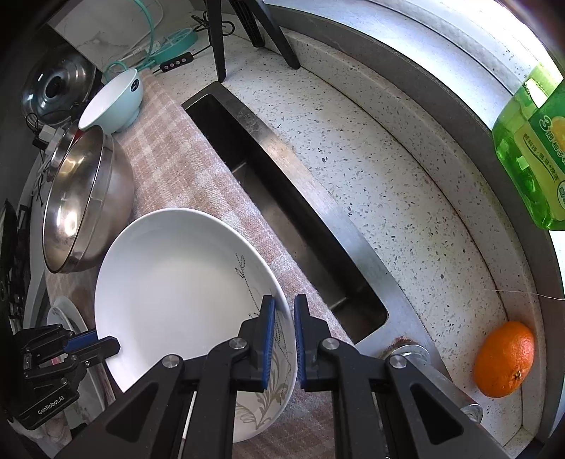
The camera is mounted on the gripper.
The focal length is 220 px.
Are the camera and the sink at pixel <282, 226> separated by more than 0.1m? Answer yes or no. yes
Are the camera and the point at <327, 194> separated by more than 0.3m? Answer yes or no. no
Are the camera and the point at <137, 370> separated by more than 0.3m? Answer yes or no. no
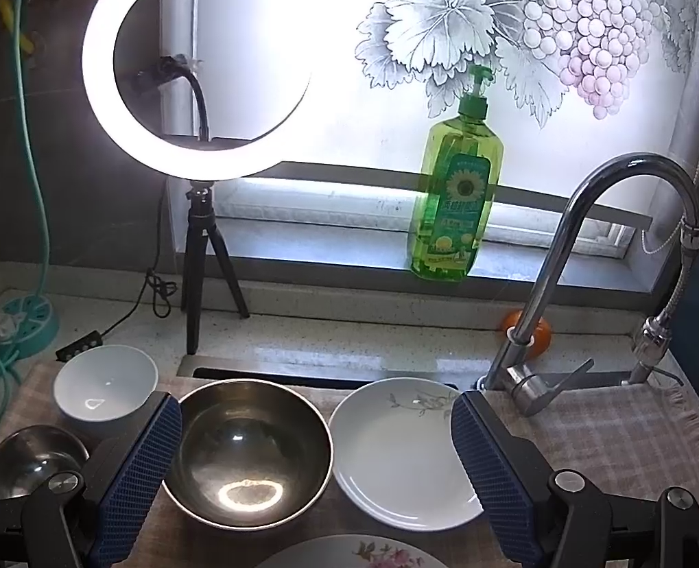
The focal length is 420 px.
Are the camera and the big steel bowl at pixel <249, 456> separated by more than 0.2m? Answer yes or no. yes
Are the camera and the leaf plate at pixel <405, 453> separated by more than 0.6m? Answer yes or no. no
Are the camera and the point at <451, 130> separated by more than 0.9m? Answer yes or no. no
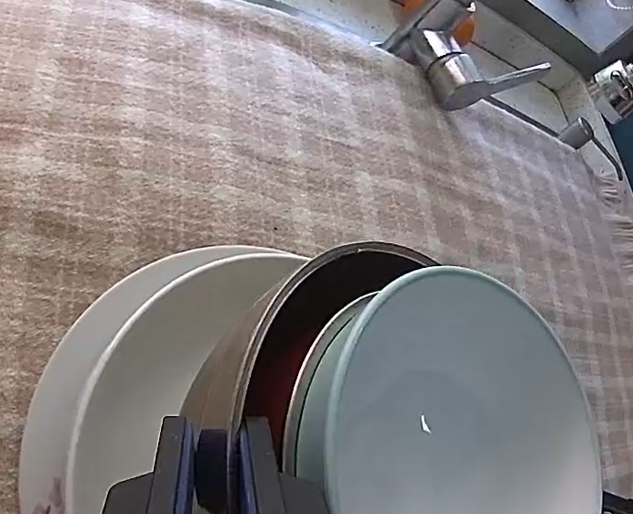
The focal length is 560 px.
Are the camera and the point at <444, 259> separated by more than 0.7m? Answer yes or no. no
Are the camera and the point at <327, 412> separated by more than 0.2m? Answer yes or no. no
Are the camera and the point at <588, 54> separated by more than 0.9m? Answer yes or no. no
